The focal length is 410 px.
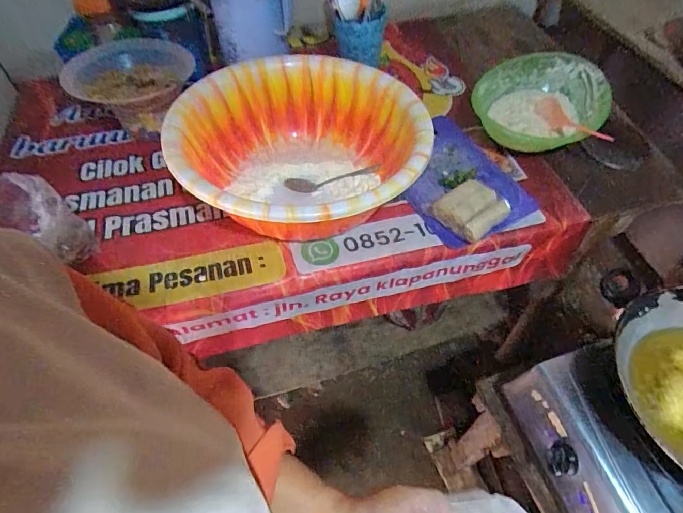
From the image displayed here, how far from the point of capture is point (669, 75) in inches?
33.62

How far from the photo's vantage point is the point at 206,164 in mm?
700

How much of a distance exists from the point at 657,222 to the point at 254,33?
1.124m

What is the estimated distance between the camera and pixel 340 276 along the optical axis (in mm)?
631

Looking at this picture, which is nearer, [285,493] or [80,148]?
[285,493]

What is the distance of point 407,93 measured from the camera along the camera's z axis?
0.666 metres

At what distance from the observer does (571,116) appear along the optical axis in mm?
810

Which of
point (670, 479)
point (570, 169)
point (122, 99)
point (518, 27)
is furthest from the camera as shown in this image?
point (518, 27)

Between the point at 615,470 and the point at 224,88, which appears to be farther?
the point at 224,88

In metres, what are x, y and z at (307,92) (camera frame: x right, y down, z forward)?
(-0.062, -0.301, 0.760)

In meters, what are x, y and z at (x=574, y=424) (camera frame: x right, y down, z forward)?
(0.368, 0.266, 0.654)

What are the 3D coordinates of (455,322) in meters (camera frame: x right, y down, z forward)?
(0.340, 0.196, 1.232)

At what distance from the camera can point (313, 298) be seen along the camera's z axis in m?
0.653

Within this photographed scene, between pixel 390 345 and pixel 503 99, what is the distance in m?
0.726

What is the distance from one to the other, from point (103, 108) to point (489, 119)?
2.536 ft

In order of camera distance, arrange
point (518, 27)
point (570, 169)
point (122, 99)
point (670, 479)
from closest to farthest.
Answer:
point (670, 479) → point (122, 99) → point (570, 169) → point (518, 27)

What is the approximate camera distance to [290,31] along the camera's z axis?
3.178ft

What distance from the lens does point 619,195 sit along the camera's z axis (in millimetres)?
776

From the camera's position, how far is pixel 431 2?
3.285ft

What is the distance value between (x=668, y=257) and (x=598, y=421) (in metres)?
0.724

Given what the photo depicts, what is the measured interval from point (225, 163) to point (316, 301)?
1.002 feet

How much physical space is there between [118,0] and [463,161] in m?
0.750

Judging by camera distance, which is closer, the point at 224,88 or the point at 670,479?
the point at 670,479
